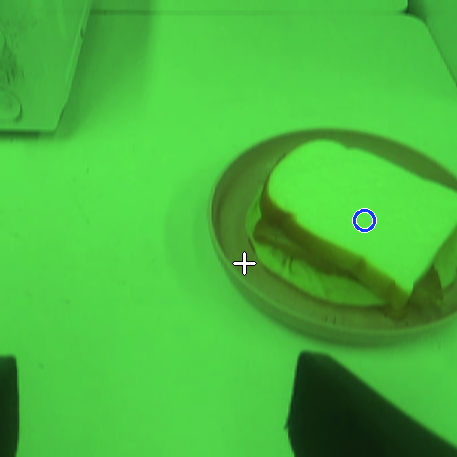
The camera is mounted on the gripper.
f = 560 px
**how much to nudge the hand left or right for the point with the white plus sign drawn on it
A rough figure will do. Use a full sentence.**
The lateral move that lines the hand up with the point with the white plus sign drawn on it is 7 cm to the right.

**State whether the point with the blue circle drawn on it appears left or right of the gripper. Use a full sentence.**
The lateral correction needed for the point with the blue circle drawn on it is to the right.

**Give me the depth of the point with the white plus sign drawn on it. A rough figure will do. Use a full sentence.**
In camera coordinates, the point with the white plus sign drawn on it has a depth of 42 cm.

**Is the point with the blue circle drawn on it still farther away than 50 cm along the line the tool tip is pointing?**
nope

